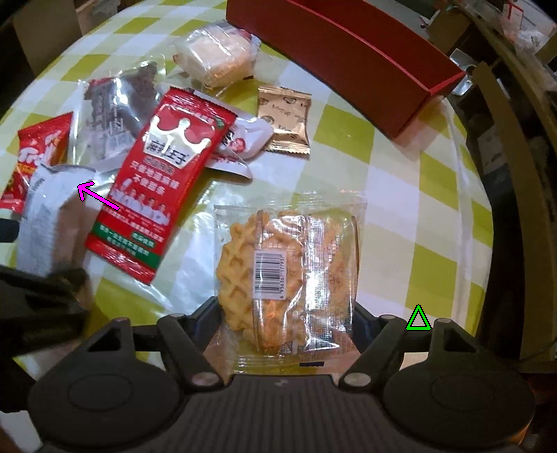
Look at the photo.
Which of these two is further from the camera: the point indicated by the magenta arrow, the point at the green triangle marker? The point at the green triangle marker.
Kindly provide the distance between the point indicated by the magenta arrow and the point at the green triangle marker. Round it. 10 inches.
